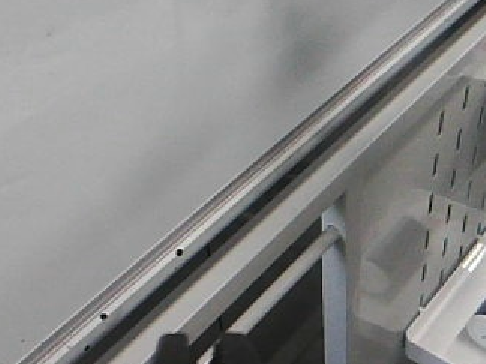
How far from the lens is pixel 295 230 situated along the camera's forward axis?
16.13 inches

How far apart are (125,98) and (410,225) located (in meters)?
0.380

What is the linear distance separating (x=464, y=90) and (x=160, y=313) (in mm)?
345

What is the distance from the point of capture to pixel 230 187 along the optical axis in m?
0.344

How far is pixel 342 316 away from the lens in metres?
0.538

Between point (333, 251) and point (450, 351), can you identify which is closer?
point (333, 251)

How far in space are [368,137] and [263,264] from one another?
11.6 cm

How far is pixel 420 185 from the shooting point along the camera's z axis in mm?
583

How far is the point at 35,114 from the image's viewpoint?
0.791 ft

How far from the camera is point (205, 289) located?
0.359 meters

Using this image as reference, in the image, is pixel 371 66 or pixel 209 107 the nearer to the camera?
pixel 209 107

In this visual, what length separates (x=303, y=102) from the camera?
37.2 centimetres

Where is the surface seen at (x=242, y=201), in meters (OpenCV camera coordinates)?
(0.000, 0.009, 0.354)

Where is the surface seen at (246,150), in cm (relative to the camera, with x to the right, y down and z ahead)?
(0.2, -1.5, 34.6)

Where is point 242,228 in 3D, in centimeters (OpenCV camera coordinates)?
(0.0, 2.3, 36.3)

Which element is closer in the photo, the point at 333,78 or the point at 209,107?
the point at 209,107

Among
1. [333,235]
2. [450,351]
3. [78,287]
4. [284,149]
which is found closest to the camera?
[78,287]

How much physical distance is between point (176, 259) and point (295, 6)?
126 millimetres

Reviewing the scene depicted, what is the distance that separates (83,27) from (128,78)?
30mm

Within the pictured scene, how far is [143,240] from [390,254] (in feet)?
1.058

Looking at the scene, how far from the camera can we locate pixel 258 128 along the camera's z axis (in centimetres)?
34.7

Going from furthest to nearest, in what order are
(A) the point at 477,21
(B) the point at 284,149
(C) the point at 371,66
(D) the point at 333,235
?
1. (A) the point at 477,21
2. (D) the point at 333,235
3. (C) the point at 371,66
4. (B) the point at 284,149

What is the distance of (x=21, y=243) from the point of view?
25.6cm
